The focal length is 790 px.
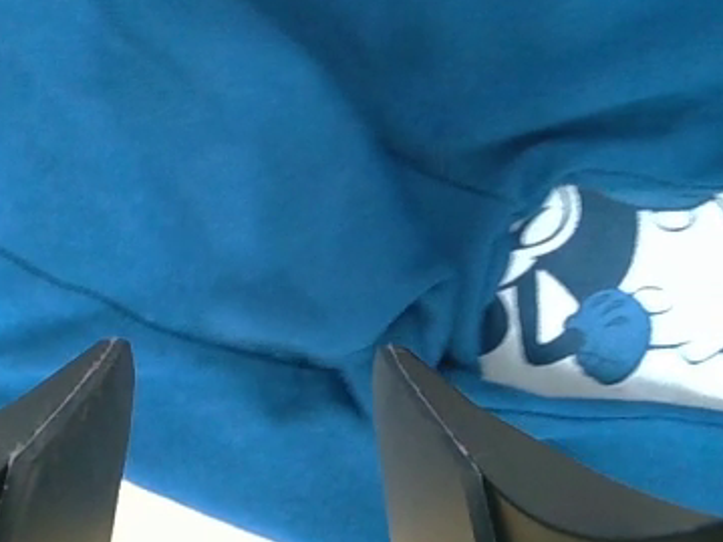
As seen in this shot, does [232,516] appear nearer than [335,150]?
No

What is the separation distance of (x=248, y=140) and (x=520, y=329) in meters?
0.089

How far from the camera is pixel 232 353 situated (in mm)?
239

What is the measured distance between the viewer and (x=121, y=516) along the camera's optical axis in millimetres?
279

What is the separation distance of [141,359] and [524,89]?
0.462 feet

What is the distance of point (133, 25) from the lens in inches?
8.40

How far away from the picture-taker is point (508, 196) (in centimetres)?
20.4

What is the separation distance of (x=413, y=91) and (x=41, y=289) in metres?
0.143

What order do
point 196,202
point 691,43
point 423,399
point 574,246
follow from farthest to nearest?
point 196,202 > point 574,246 > point 691,43 > point 423,399

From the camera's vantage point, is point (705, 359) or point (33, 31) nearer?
point (705, 359)

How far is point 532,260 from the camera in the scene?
210 millimetres

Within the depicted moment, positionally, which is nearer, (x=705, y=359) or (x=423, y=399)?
(x=423, y=399)

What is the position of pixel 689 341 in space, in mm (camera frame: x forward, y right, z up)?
(203, 79, -17)

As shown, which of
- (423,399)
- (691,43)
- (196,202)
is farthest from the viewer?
(196,202)

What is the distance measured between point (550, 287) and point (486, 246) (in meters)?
0.020

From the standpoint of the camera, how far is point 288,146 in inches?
8.31

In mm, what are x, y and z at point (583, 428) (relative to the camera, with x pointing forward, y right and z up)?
(212, 57, -41)

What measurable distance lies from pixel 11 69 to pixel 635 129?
0.607ft

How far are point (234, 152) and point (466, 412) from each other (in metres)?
0.130

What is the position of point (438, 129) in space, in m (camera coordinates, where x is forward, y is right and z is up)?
(0.206, 0.019, 0.036)

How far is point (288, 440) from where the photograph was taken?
23.8cm

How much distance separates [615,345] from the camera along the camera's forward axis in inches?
8.21

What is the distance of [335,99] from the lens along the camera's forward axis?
20.9 cm
